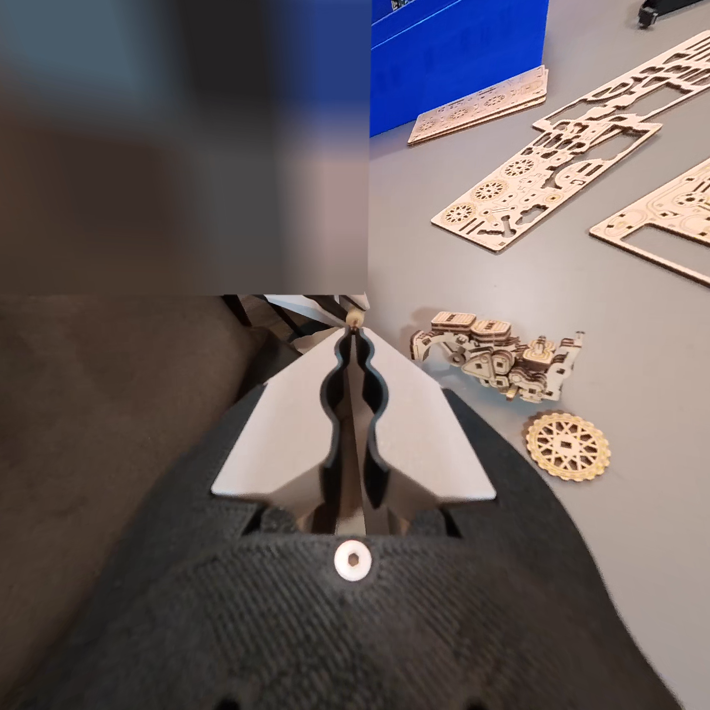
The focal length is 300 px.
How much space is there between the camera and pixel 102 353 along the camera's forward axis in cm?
15.4

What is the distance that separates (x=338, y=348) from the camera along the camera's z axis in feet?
0.380

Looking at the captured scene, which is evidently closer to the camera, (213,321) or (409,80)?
(213,321)

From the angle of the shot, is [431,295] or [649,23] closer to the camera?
[431,295]

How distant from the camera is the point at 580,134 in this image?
27.5 cm

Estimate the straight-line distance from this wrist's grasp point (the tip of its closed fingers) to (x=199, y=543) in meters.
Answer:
0.113

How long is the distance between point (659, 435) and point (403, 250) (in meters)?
0.232

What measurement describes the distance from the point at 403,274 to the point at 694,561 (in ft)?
0.781

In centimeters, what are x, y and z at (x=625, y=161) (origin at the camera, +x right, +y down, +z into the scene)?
(21.8, -15.6, 24.0)

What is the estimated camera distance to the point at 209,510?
0.200 ft

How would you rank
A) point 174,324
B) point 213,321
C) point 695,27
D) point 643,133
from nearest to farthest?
point 174,324, point 213,321, point 643,133, point 695,27

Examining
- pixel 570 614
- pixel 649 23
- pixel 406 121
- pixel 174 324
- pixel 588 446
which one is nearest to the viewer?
pixel 570 614

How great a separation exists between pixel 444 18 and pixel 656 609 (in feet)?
1.862

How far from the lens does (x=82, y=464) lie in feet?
0.444

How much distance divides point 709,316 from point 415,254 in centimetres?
19.7

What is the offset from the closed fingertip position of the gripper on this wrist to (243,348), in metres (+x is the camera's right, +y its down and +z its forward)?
(-0.088, 0.009, 0.084)

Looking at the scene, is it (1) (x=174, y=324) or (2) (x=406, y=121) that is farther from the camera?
(2) (x=406, y=121)

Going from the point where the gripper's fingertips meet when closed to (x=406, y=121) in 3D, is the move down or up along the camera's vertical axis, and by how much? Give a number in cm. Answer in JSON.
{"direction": "up", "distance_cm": 36.2}

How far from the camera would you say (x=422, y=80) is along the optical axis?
42.6 cm

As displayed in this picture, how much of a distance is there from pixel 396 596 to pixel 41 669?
154 millimetres

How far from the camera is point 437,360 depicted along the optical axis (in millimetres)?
209

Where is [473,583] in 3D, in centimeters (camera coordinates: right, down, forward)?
(1.9, 3.6, 4.7)

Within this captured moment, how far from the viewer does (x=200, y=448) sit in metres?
0.074

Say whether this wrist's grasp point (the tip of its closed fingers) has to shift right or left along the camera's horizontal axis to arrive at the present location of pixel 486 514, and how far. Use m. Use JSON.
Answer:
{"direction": "right", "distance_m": 0.027}

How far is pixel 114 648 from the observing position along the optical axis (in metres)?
0.041

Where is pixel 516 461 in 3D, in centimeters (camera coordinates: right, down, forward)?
(3.9, 2.6, 7.1)

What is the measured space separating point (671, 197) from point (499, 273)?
11.6 cm
